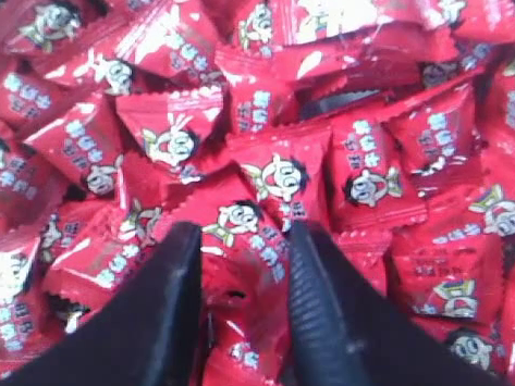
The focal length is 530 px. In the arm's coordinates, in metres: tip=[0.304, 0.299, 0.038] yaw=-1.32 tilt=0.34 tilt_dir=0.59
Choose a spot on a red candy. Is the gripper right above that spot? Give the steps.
Red candy: pixel (80, 139)
Where the gripper would land: (254, 234)
Gap right in the picture ~ -0.052 m
Gap up in the picture ~ 0.023 m
Picture right, in the arm's axes = (cos(yaw), sin(yaw)) = (cos(-1.32), sin(-1.32)) = (0.248, -0.969)
Picture up, in the arm's axes = (-sin(yaw), cos(yaw)) = (0.969, 0.248)
Move = gap right * picture right + gap up * picture up = -0.052 * (0.248, -0.969) + 0.023 * (0.969, 0.248) = (0.009, 0.056) m
Target = tip + move = (0.304, 0.299) + (0.009, 0.056) = (0.313, 0.355) m
Length of the move = sqrt(0.009**2 + 0.056**2) = 0.057 m
Lined up (within 0.02 m)? 0.057 >= 0.02, so no
